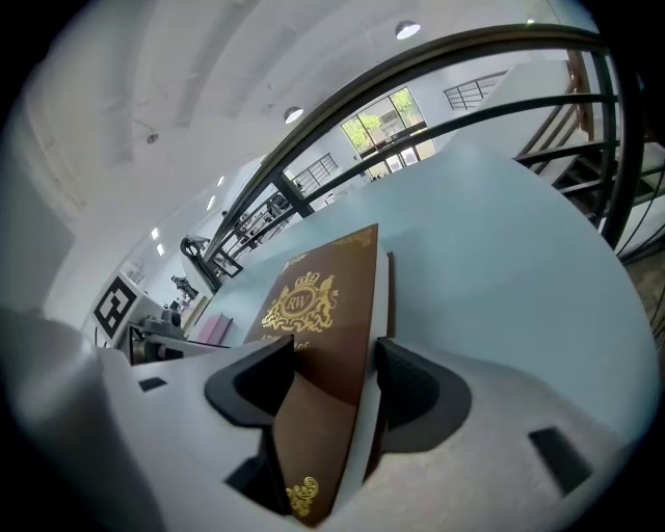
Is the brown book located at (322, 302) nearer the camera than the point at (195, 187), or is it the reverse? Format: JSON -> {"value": "brown book located at (322, 302)"}
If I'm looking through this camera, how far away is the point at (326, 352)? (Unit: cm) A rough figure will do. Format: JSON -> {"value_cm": 10}
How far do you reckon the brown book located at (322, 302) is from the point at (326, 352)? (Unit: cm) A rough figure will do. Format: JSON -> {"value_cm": 4}
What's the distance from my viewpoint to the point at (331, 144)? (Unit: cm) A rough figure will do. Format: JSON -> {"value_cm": 593}
